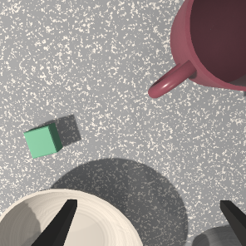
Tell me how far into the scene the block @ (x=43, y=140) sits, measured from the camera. approx. 253mm
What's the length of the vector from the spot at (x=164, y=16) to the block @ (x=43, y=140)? approx. 159mm
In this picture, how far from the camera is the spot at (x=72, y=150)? approx. 275mm
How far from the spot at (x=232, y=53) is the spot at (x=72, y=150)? approx. 178mm
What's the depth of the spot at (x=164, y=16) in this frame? approx. 250mm
